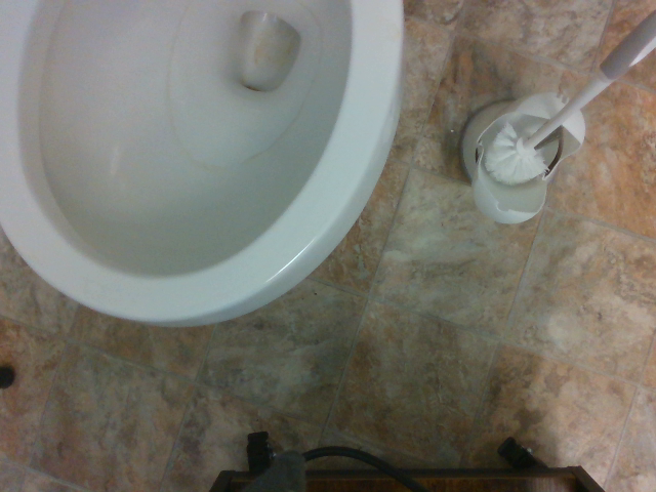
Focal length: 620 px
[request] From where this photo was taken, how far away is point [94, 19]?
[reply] 0.616 metres
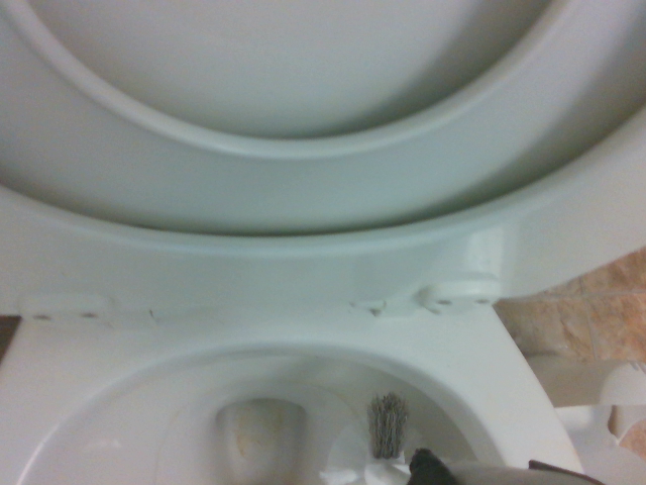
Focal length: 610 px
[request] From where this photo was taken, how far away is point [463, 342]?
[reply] 0.352 metres
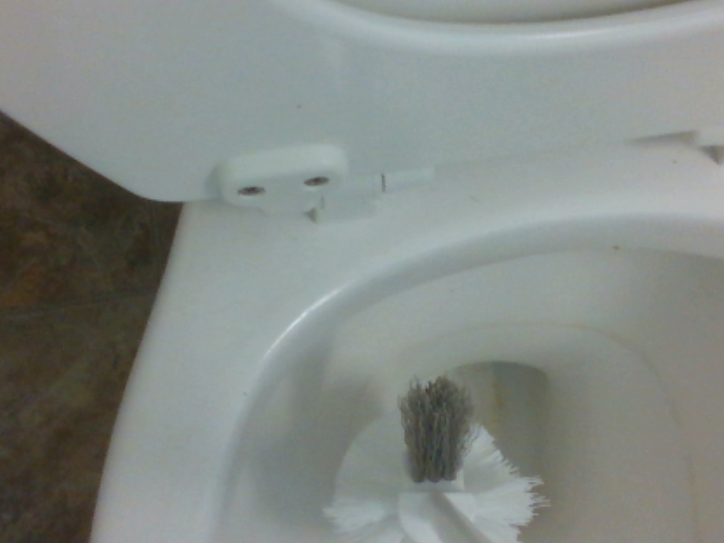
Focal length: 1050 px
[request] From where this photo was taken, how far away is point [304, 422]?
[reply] 0.455 metres
